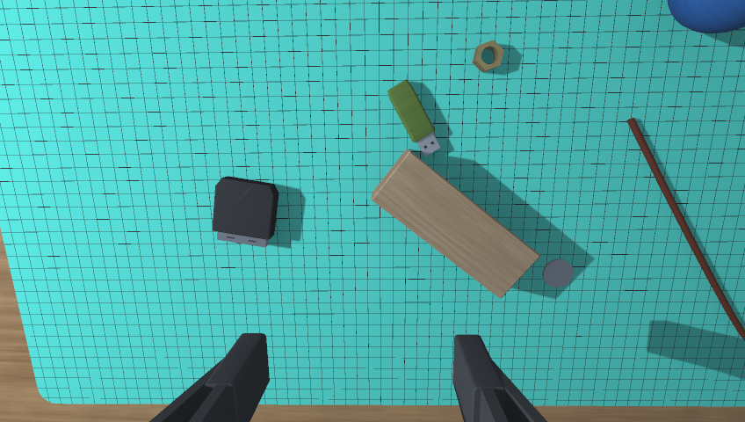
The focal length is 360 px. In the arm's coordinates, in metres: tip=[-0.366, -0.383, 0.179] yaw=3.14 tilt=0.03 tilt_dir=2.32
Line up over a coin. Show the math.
Coin: at (558, 272)
Where the gripper would land: (369, 248)
Gap right in the picture ≈ 0.138 m
Gap up in the picture ≈ -0.020 m
Picture right, in the arm's axes = (cos(yaw), sin(yaw)) = (cos(3.14), sin(3.14)) = (-1.000, 0.002)
Picture up, in the arm's axes = (-sin(yaw), cos(yaw)) = (-0.002, -1.000)
Move = gap right × picture right + gap up × picture up = 0.138 × (-1.000, 0.002) + (-0.020) × (-0.002, -1.000) = (-0.138, 0.020) m
Goal = tip + move = (-0.366, -0.383) + (-0.138, 0.020) = (-0.504, -0.363) m
Length of the move = √((-0.138)² + 0.020²) = 0.139 m
Already lined up (within 0.02 m)? 0.139 ≥ 0.02, so no
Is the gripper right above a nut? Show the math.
Nut: at (495, 51)
Where the gripper would land: (369, 248)
Gap right in the picture ≈ 0.083 m
Gap up in the picture ≈ 0.132 m
Picture right, in the arm's axes = (cos(yaw), sin(yaw)) = (cos(3.14), sin(3.14)) = (-1.000, 0.002)
Picture up, in the arm's axes = (-sin(yaw), cos(yaw)) = (-0.002, -1.000)
Move = gap right × picture right + gap up × picture up = 0.083 × (-1.000, 0.002) + 0.132 × (-0.002, -1.000) = (-0.083, -0.132) m
Goal = tip + move = (-0.366, -0.383) + (-0.083, -0.132) = (-0.449, -0.515) m
Length of the move = √((-0.083)² + (-0.132)²) = 0.156 m
Lined up (within 0.02 m)? 0.156 ≥ 0.02, so no
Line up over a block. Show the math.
Block: at (453, 224)
Where the gripper would land: (369, 248)
Gap right in the picture ≈ 0.055 m
Gap up in the picture ≈ 0.025 m
Picture right, in the arm's axes = (cos(yaw), sin(yaw)) = (cos(3.14), sin(3.14)) = (-1.000, 0.002)
Picture up, in the arm's axes = (-sin(yaw), cos(yaw)) = (-0.002, -1.000)
Move = gap right × picture right + gap up × picture up = 0.055 × (-1.000, 0.002) + 0.025 × (-0.002, -1.000) = (-0.055, -0.025) m
Goal = tip + move = (-0.366, -0.383) + (-0.055, -0.025) = (-0.421, -0.408) m
Length of the move = √((-0.055)² + (-0.025)²) = 0.060 m
Already lined up (within 0.02 m)? 0.060 ≥ 0.02, so no
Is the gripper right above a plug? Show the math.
Plug: at (245, 211)
Where the gripper would land: (369, 248)
Gap right in the picture ≈ -0.084 m
Gap up in the picture ≈ 0.032 m
Picture right, in the arm's axes = (cos(yaw), sin(yaw)) = (cos(3.14), sin(3.14)) = (-1.000, 0.002)
Picture up, in the arm's axes = (-sin(yaw), cos(yaw)) = (-0.002, -1.000)
Move = gap right × picture right + gap up × picture up = -0.084 × (-1.000, 0.002) + 0.032 × (-0.002, -1.000) = (0.084, -0.032) m
Goal = tip + move = (-0.366, -0.383) + (0.084, -0.032) = (-0.282, -0.415) m
Length of the move = √(0.084² + (-0.032)²) = 0.090 m
Lined up (within 0.02 m)? 0.090 ≥ 0.02, so no
